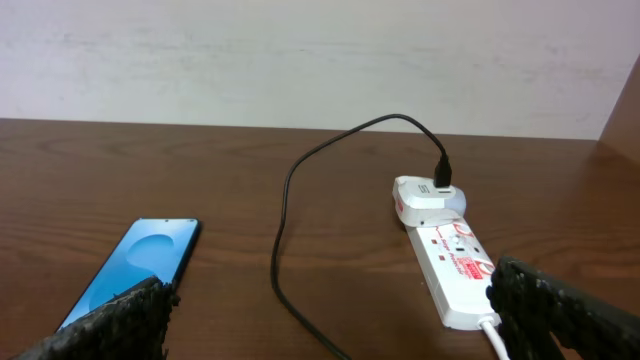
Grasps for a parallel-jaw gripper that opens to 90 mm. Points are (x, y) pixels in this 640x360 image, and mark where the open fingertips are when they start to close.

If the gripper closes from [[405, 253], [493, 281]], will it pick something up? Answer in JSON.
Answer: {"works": true}

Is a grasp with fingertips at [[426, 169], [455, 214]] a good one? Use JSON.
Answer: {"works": true}

